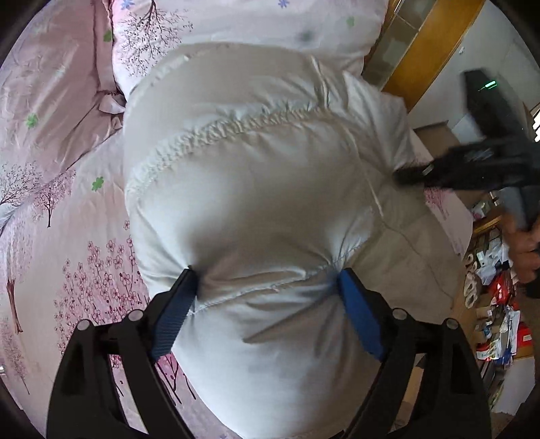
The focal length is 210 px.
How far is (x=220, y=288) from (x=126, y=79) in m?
0.306

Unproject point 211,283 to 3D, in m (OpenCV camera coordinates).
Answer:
(-0.030, 0.032, 0.102)

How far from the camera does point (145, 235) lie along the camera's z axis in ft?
0.375

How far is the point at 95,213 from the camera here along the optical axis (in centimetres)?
19.1

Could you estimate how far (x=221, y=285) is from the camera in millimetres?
101

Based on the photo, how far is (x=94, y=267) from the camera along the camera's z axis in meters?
0.168

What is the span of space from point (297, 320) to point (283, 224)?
5.0 cm

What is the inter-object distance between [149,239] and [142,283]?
0.098 meters

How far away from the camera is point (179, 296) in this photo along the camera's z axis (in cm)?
8.4

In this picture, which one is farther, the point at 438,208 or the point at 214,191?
the point at 438,208

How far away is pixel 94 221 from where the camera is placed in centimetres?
18.7

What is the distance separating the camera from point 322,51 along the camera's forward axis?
0.250 metres

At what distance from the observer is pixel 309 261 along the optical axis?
0.349 ft

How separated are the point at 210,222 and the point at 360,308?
84mm

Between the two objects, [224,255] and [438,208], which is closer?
[224,255]

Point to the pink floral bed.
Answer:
(68,236)

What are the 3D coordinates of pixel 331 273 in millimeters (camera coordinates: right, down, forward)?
(35, 29, 110)
